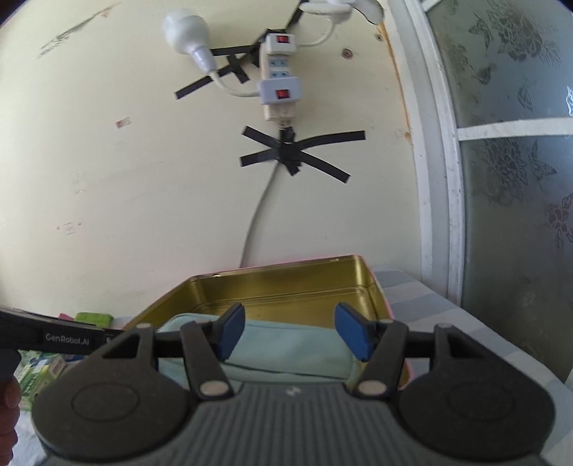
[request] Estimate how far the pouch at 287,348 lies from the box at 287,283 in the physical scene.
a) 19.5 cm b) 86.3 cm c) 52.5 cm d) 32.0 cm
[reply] a) 19.5 cm
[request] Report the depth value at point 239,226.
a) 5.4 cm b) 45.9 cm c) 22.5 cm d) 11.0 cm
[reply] b) 45.9 cm
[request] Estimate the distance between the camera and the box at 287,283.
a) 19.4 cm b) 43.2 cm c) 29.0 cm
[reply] b) 43.2 cm
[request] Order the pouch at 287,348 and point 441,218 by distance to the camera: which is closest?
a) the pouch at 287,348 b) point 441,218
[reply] a) the pouch at 287,348
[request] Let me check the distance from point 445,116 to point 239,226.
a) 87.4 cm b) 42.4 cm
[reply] b) 42.4 cm
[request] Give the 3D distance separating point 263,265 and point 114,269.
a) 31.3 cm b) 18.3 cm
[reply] a) 31.3 cm
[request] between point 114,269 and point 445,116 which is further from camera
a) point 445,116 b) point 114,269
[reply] b) point 114,269
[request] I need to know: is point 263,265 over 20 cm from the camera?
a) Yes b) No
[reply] a) Yes
